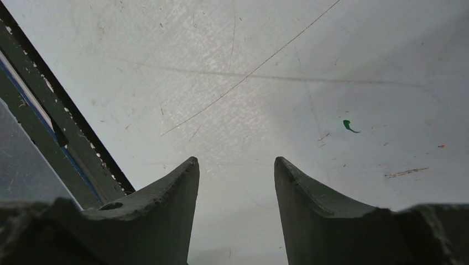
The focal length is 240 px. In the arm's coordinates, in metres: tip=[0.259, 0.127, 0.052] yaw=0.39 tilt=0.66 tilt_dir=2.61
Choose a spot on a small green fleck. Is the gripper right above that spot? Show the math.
Small green fleck: pixel (345, 121)
Spot straight below the gripper: (261, 135)
Gap right in the picture: about 0.059 m
Gap up in the picture: about 0.020 m
Picture right, in the arm's axes = (cos(yaw), sin(yaw)) = (cos(0.39), sin(0.39)) = (0.925, 0.380)
Picture up, in the arm's axes = (-sin(yaw), cos(yaw)) = (-0.380, 0.925)
Move = gap right * picture right + gap up * picture up = 0.059 * (0.925, 0.380) + 0.020 * (-0.380, 0.925) = (0.047, 0.041) m
New position = tip + move = (0.259, 0.127) + (0.047, 0.041) = (0.306, 0.168) m
Length of the move = sqrt(0.047^2 + 0.041^2) = 0.062 m
Lined up (within 0.02 m)? 0.062 >= 0.02, so no
